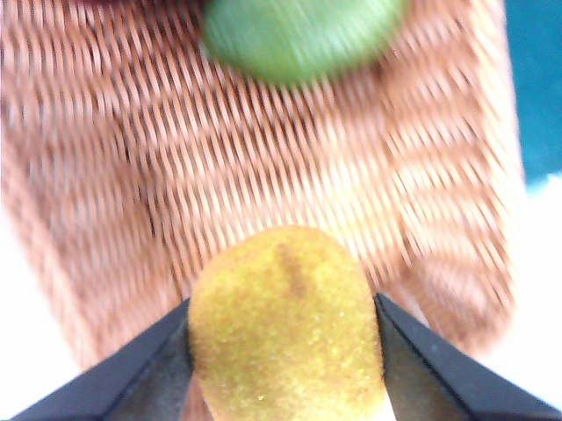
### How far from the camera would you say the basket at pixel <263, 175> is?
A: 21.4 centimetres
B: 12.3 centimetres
A

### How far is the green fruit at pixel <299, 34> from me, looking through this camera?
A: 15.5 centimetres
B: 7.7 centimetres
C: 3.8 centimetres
A

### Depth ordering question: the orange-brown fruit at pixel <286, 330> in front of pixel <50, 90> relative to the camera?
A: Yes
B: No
A

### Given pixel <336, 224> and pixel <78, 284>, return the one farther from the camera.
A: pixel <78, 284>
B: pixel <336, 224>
B

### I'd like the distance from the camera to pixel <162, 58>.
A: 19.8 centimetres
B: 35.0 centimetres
A

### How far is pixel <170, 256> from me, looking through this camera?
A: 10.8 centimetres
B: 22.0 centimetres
B

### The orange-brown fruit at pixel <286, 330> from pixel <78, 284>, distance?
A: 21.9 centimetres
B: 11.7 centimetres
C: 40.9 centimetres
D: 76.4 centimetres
B

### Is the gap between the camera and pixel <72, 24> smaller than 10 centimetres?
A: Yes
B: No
B

